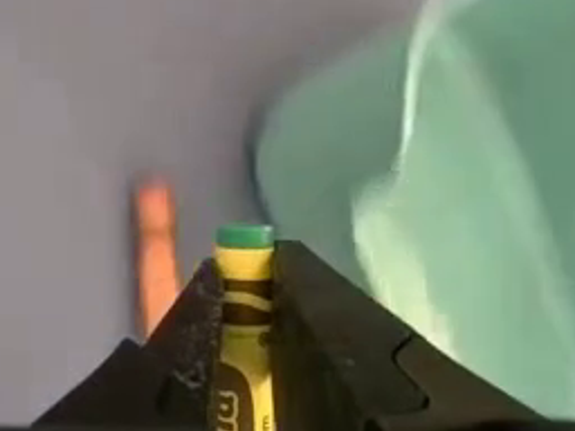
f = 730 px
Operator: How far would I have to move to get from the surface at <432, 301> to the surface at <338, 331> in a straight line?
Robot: Close to 5.2 in.
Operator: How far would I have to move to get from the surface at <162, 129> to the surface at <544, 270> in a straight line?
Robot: Close to 5.0 in.
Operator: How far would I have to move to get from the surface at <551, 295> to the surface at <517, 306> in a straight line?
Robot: Close to 0.5 in.
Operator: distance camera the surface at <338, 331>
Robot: It's 3.1 in away.
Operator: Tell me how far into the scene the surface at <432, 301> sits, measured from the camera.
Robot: Roughly 8.1 in.
